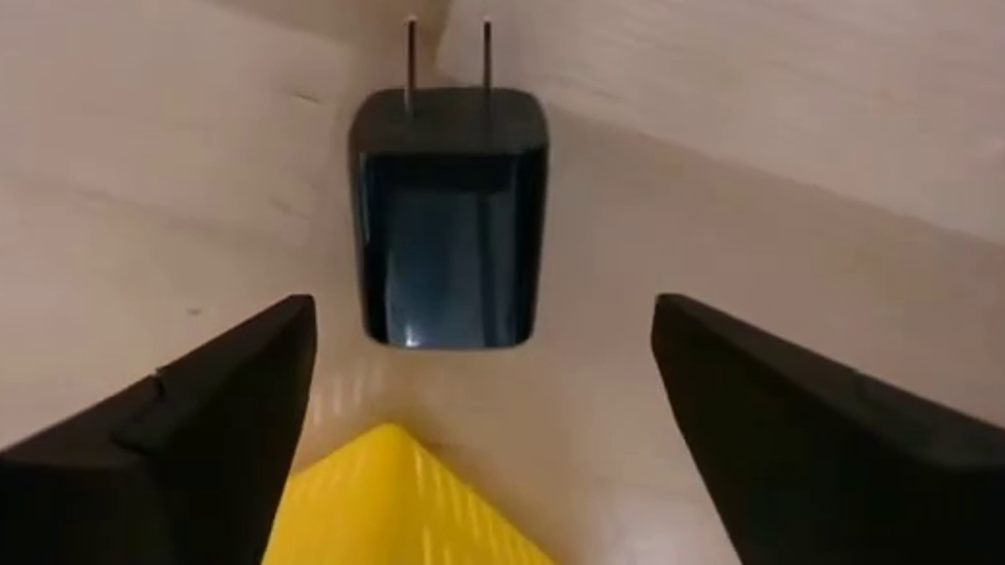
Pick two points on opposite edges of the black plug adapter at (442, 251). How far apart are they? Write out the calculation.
Physical size ≈ 4.6 cm
Edges: (438, 348), (451, 87)
Apparent size = √((451 − 438)² + (348 − 87)²) = 261 px
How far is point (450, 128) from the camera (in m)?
0.102
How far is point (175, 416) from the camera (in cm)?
6.4
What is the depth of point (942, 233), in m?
0.129
